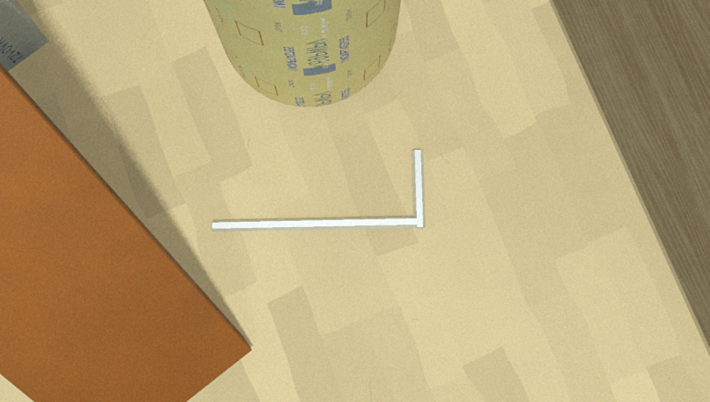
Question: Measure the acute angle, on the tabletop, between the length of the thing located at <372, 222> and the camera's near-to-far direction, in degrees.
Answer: Approx. 88 deg.

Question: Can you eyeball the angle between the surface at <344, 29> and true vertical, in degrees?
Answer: Approx. 0 deg.

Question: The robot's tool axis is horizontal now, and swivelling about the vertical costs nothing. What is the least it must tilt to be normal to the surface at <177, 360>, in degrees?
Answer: Approx. 44 deg.

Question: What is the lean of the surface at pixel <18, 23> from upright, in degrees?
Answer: Approx. 0 deg.

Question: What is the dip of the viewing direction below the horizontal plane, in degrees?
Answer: Approx. 81 deg.

